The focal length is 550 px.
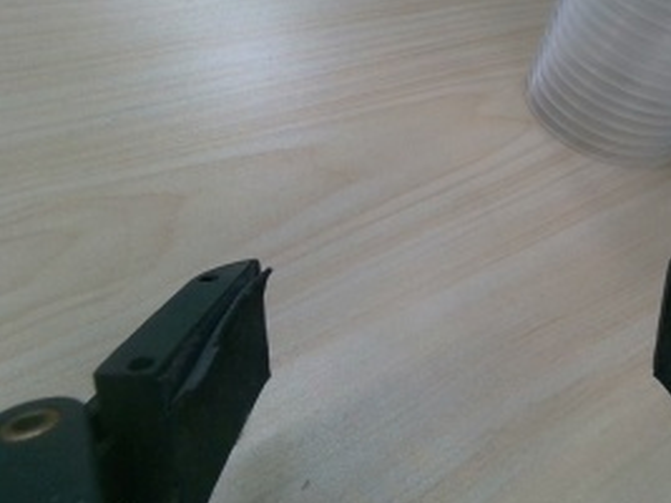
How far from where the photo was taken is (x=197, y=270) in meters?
0.161

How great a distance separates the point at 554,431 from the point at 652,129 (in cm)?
12.1

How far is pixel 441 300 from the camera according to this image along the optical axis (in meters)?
0.160

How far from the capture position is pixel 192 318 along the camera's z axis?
7.4cm

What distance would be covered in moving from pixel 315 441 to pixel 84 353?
61 millimetres

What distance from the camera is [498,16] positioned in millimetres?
257

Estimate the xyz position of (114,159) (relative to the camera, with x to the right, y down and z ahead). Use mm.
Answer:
(-68, -29, 182)

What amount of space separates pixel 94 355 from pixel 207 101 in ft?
0.324

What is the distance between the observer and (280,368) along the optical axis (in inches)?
5.69

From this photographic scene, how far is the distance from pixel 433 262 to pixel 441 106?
3.00 inches

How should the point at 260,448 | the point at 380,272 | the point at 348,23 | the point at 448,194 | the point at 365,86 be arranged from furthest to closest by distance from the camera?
the point at 348,23 > the point at 365,86 > the point at 448,194 > the point at 380,272 > the point at 260,448

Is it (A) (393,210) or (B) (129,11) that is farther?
(B) (129,11)

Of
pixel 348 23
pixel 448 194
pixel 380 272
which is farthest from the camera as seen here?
pixel 348 23

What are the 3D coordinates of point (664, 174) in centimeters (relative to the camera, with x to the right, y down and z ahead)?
(13.1, -3.1, 20.1)

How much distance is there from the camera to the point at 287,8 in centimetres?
24.1

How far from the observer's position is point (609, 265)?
0.172 m

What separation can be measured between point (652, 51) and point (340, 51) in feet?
0.389

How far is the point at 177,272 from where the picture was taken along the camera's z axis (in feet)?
0.523

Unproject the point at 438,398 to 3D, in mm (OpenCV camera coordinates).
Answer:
(27, 39, 142)

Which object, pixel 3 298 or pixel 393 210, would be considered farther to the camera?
pixel 393 210

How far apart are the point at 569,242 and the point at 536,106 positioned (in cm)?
6.5

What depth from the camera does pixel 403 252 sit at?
16.9cm

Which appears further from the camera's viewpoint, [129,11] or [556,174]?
[129,11]
